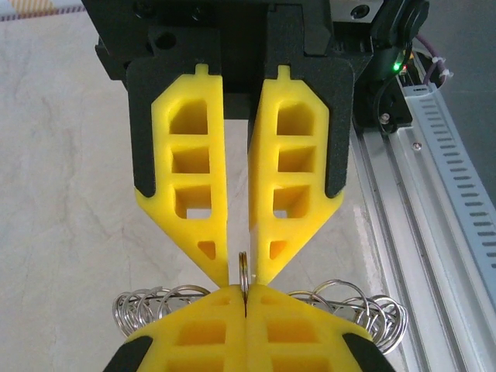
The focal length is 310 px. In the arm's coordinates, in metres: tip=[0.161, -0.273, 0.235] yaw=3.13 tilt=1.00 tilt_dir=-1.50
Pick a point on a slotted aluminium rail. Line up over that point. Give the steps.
Slotted aluminium rail: pixel (434, 194)
Where the gripper would land: (274, 345)
Gap right in the image ≈ 0.185 m
Gap up in the image ≈ 0.146 m
Image right, in the arm's axes = (cos(yaw), sin(yaw)) = (cos(3.13), sin(3.13)) = (-1.000, 0.012)
Image up, in the arm's axes = (-sin(yaw), cos(yaw)) = (-0.012, -1.000)
Move = gap right × image right + gap up × image up = 0.185 × (-1.000, 0.012) + 0.146 × (-0.012, -1.000) = (-0.187, -0.144) m
Goal = tip + move = (0.161, -0.273) + (-0.187, -0.144) = (-0.026, -0.417) m
Length of the move = √((-0.187)² + (-0.144)²) = 0.236 m
Lined up to begin with (within 0.02 m)? 0.236 ≥ 0.02, so no
